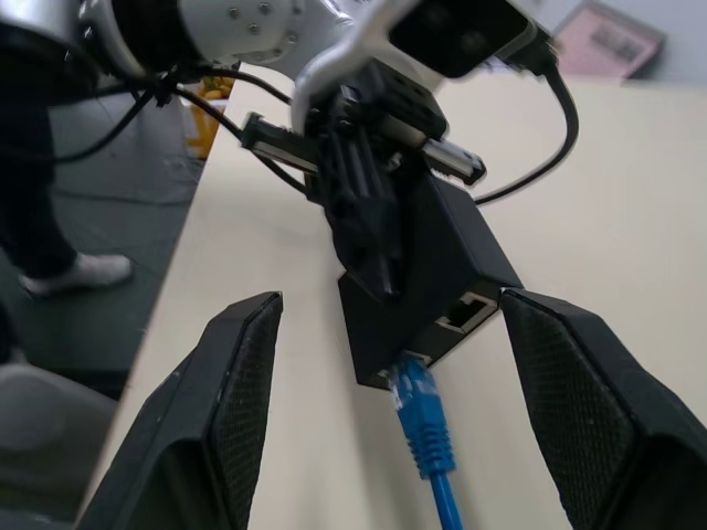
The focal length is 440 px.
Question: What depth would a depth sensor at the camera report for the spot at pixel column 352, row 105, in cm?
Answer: 16.3

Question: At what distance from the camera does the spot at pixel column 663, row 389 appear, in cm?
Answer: 6.3

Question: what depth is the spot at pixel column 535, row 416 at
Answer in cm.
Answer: 8.4

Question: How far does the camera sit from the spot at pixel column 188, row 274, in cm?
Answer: 29.1

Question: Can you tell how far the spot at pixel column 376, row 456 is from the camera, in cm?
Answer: 21.4

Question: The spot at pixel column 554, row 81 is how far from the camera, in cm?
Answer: 18.6

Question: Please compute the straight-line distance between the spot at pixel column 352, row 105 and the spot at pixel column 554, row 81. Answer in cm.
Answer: 9.2

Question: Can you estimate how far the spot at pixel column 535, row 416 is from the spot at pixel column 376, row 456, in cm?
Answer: 14.7

